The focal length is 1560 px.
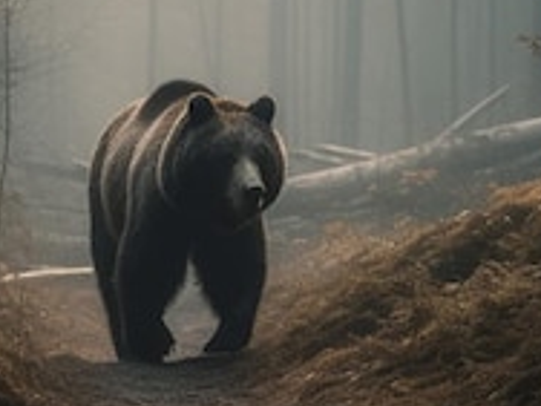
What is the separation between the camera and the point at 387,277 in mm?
12919

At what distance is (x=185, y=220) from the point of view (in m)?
13.7

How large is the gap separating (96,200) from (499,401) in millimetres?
8269

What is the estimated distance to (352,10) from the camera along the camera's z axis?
53453 mm

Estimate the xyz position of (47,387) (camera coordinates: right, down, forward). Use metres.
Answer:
(-1.42, 1.16, 9.94)

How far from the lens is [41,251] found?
1030 inches

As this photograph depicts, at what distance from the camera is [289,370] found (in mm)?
12202

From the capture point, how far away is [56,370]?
37.4 feet

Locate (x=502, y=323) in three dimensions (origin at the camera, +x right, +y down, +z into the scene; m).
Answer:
(1.49, 0.77, 10.22)

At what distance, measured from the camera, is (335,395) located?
10.6 metres

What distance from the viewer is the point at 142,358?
45.2 feet

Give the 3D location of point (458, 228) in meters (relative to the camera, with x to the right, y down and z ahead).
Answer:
(1.58, 0.21, 13.30)

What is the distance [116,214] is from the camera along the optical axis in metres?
15.4

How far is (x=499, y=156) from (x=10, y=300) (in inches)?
575

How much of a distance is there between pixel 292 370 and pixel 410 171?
51.6 ft

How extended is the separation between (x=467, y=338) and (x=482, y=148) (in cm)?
1736
